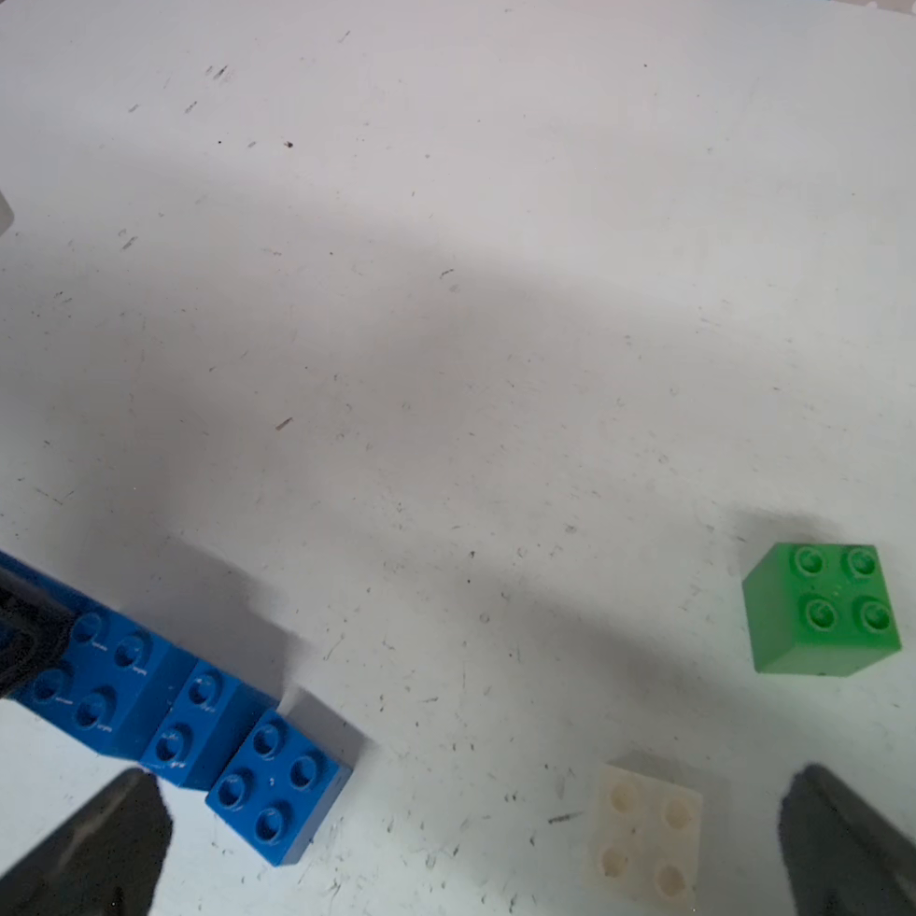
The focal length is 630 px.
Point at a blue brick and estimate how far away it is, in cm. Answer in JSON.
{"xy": [275, 791], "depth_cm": 19.8}
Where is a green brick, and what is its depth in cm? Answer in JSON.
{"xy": [817, 593], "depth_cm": 19.9}
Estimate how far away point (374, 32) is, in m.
0.445
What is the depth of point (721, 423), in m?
0.276
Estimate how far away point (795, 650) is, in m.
0.198
